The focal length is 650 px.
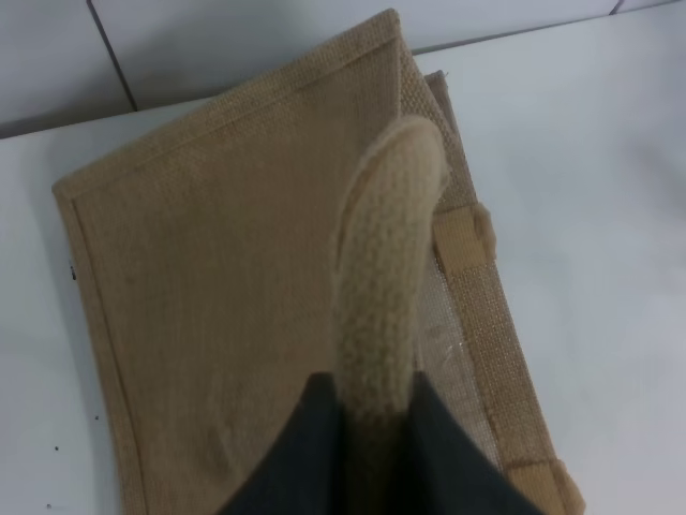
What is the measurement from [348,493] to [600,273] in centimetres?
34.3

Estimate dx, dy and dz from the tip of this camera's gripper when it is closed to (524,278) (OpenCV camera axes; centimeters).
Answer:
(10.4, -2.0, 27.6)

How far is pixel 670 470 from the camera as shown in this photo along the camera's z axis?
15.17 inches

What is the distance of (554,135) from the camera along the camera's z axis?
42.3 cm

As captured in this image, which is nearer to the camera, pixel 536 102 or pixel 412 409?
pixel 412 409

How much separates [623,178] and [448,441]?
0.375 meters

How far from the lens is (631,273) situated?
409 mm

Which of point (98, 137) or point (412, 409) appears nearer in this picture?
point (412, 409)

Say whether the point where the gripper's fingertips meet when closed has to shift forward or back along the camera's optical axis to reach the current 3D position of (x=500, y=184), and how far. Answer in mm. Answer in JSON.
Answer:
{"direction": "forward", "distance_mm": 286}

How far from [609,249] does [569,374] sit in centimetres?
8.4

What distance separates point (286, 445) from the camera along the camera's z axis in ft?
0.307

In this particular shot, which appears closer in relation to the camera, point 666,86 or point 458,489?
point 458,489

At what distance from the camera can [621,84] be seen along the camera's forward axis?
43.7cm

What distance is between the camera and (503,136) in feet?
1.368

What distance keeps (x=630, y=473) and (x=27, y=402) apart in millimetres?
353

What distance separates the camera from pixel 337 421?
0.101 metres

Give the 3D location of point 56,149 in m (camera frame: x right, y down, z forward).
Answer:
(-0.184, -0.070, 0.413)

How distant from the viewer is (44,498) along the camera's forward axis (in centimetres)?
37.2

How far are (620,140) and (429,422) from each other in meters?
0.382

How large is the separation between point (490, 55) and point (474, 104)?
0.119 feet

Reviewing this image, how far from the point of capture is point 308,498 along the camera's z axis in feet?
0.265

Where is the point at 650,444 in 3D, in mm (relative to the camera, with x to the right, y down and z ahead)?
(177, 108, 387)

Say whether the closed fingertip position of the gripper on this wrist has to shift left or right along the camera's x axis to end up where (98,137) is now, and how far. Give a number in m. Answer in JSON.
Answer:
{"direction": "left", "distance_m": 0.164}

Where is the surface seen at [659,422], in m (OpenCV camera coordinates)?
(0.185, 0.096, 0.391)

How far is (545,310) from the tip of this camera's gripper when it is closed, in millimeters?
297
